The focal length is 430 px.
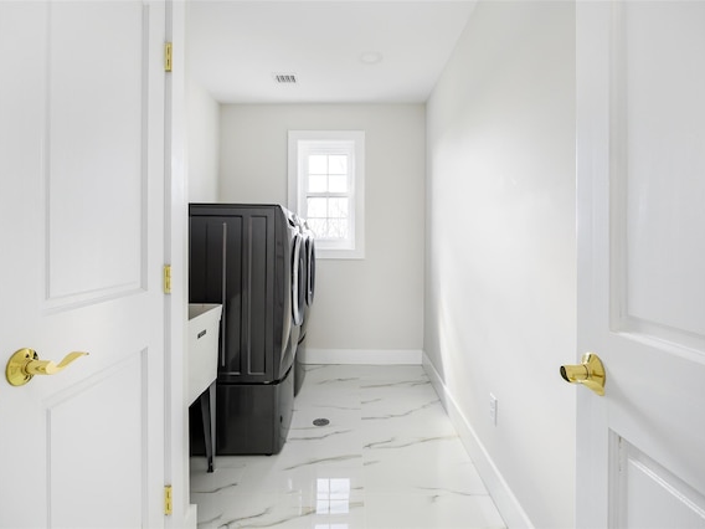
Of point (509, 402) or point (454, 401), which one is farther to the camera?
point (454, 401)

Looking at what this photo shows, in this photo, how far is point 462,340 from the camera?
260cm

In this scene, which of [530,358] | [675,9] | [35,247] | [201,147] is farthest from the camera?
[201,147]

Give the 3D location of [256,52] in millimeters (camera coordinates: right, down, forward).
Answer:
(-659, -1451, 2928)

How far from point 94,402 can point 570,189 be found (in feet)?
4.59

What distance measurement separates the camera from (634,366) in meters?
0.66

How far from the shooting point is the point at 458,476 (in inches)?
82.7

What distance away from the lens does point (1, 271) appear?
719 mm

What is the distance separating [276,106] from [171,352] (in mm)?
3144

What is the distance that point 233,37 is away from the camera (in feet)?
8.96

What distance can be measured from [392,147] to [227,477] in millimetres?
3024

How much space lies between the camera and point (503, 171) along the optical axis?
73.8 inches

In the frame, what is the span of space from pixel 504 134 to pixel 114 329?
1654 mm

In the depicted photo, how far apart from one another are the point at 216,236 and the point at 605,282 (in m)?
1.85

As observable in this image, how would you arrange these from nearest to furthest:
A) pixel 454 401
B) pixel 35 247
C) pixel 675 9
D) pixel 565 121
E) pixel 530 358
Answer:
pixel 675 9, pixel 35 247, pixel 565 121, pixel 530 358, pixel 454 401

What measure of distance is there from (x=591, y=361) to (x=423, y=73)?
9.74ft

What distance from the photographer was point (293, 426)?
2.64 meters

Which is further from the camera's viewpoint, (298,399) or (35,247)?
(298,399)

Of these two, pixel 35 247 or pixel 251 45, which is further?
pixel 251 45

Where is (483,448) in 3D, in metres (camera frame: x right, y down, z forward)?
(0.64, 0.90, 2.09)

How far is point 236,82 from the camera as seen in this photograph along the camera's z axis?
3.45m

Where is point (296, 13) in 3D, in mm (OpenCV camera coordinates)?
(-321, -1433, 2435)

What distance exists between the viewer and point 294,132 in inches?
157
